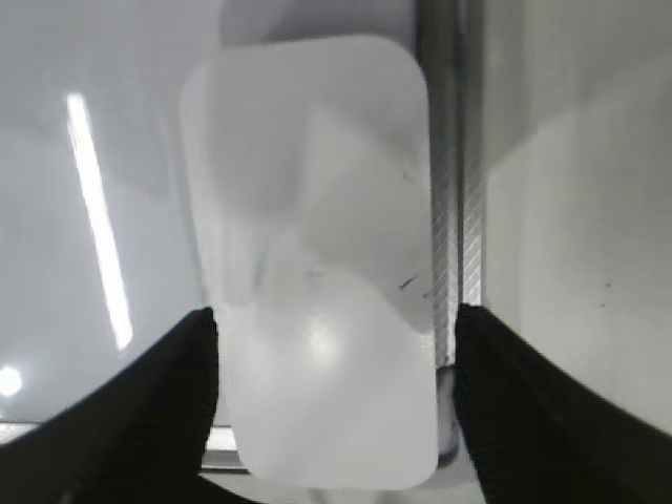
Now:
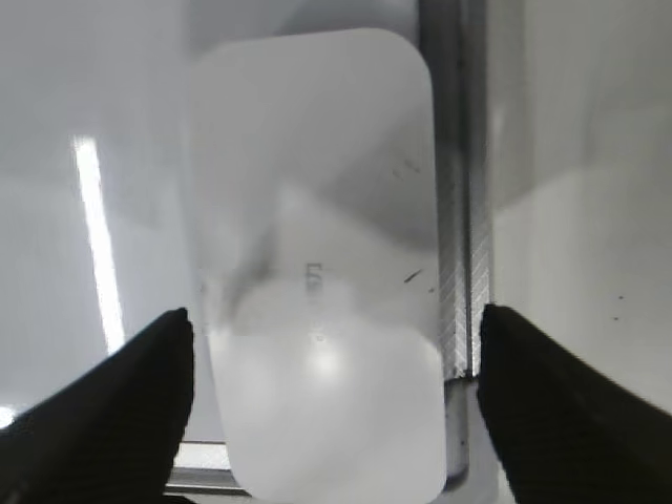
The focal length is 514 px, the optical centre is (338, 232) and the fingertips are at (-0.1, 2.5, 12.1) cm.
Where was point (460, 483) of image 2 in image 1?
[451, 460]
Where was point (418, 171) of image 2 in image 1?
[413, 181]
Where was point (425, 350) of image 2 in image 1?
[418, 341]
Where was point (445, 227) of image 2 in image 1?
[439, 226]
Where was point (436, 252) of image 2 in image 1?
[430, 260]
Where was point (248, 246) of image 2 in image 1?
[252, 242]
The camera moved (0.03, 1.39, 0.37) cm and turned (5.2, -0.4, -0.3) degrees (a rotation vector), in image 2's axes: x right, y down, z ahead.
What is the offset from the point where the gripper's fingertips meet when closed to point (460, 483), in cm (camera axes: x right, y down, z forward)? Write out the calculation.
Same point in image 1: (451, 460)
Lens distortion: small
Without the rotation = (451, 460) rotated by (-5.2, 0.4, 0.3) degrees = (459, 519)
Parallax in y = 519 - 483 = 36 px
Pixels from centre = 519 - 232 = 287 px
Depth = (focal length × move down - pixels from centre × move ahead) / parallax = (514 × 1.39 - 287 × 0.37) / 36 = (714.46 - 106.19) / 36 = 608.27 / 36 = 16.9 cm
Right of the camera = (x - centre x) × depth / focal length = (460 - 338) × 16.9 / 514 = 4.0 cm
Down from the camera = (y - centre y) × depth / focal length = (483 - 232) × 16.9 / 514 = 8.3 cm
Offset = (right, down, depth) - fingertips = (4.0, 8.3, 16.9) - (-0.1, 2.5, 12.1) = (4.1, 5.8, 4.8) cm
Between the fingers? no
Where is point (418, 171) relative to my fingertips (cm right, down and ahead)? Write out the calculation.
Same point in image 1: (413, 181)
Lens distortion: small
Without the rotation = (413, 181) rotated by (-5.2, 0.4, 0.3) degrees = (416, 228)
Parallax in y = 228 - 171 = 57 px
Pixels from centre = 228 - 232 = -4 px
Depth = (focal length × move down - pixels from centre × move ahead) / parallax = (514 × 1.39 - (-4) × 0.37) / 57 = (714.46 - (-1.48)) / 57 = 715.94 / 57 = 12.6 cm
Right of the camera = (x - centre x) × depth / focal length = (418 - 338) × 12.6 / 514 = 2.0 cm
Down from the camera = (y - centre y) × depth / focal length = (171 - 232) × 12.6 / 514 = -1.5 cm
Offset = (right, down, depth) - fingertips = (2.0, -1.5, 12.6) - (-0.1, 2.5, 12.1) = (2.1, -4.0, 0.5) cm
Between the fingers? no
